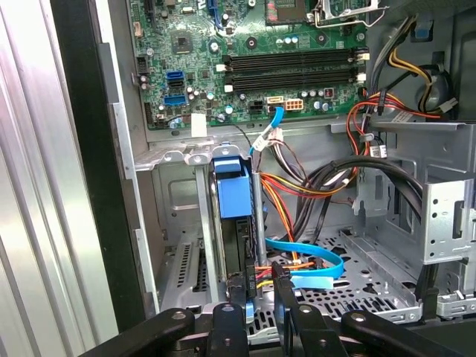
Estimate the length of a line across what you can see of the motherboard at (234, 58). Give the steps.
Real size: about 24.2 cm
Endpoints: (137, 65), (367, 50)
Apparent size = sqrt((367 - 137)^2 + (65 - 50)^2) = 230 px
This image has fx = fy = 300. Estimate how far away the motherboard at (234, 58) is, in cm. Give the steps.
Depth = focal length * real size / apparent size = 300 * 24.2 / 230 = 31.6 cm
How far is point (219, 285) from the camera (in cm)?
21.5
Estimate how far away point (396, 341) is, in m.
0.091
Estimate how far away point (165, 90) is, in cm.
31.1
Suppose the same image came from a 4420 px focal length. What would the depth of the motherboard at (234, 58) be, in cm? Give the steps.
Depth = focal length * real size / apparent size = 4420 * 24.2 / 230 = 465.1 cm
